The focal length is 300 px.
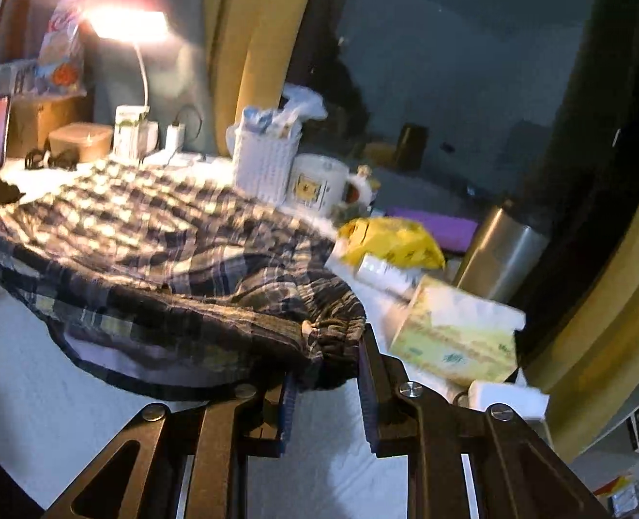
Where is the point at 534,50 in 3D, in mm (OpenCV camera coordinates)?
(548, -537, 472)

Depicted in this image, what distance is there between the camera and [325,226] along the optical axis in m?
0.48

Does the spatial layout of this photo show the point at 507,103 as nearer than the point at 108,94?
No

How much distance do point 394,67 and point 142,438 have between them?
2.201 feet

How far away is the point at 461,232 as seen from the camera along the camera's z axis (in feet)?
1.70

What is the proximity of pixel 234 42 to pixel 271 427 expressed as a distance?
0.58 m

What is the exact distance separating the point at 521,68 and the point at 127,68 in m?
0.92

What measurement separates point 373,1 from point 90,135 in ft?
2.14

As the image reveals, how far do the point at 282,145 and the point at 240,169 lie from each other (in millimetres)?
82

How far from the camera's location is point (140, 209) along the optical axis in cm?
37.1

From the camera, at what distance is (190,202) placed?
0.41 metres

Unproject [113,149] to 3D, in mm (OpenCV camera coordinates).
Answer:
(-479, -252, 538)

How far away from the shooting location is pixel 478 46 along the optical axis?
0.49 meters

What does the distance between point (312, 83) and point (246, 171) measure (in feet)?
0.79

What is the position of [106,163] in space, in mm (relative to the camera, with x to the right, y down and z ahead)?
(-430, -190, 467)

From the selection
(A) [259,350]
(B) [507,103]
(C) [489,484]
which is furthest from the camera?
(B) [507,103]

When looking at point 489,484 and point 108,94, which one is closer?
point 489,484

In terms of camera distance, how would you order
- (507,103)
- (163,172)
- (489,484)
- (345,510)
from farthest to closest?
(507,103), (163,172), (345,510), (489,484)

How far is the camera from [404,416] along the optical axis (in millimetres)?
71

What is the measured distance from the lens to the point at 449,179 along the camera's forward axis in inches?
26.19

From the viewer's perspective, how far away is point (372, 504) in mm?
152

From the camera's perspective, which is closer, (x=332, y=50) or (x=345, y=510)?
(x=345, y=510)

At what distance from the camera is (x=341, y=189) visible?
489mm
